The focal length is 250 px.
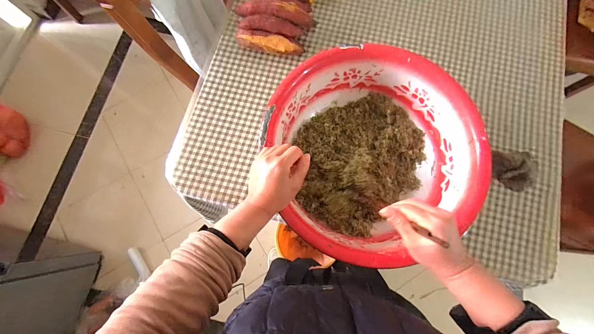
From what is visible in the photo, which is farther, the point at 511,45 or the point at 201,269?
the point at 511,45

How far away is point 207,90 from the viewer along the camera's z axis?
59.6 centimetres

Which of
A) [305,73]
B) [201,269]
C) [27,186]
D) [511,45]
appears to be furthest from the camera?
[27,186]

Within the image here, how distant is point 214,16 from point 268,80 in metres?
0.38

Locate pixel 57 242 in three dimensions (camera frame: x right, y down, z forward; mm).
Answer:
(-1247, 394, 1327)

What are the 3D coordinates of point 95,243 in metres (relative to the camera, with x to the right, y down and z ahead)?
(-1.034, 0.394, 1.305)

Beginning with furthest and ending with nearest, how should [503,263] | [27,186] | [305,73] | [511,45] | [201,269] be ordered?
1. [27,186]
2. [511,45]
3. [503,263]
4. [305,73]
5. [201,269]

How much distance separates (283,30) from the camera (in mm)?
576

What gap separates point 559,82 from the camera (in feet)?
2.02

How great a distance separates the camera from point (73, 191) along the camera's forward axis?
1.39 meters

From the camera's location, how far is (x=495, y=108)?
1.967 feet

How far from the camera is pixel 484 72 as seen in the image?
0.62m

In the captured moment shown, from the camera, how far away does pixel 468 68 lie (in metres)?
0.62

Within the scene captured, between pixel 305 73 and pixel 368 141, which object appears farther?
pixel 368 141

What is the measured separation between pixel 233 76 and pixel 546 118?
73.7 centimetres

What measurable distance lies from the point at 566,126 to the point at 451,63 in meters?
0.86

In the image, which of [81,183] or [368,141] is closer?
[368,141]

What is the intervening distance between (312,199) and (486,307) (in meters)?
0.30

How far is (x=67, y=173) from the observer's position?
4.632 feet

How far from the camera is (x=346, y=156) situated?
508 mm

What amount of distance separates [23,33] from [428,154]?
234.7cm

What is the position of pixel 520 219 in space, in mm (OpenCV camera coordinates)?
(481, 113, 547)

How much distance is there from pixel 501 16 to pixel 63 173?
2.02m
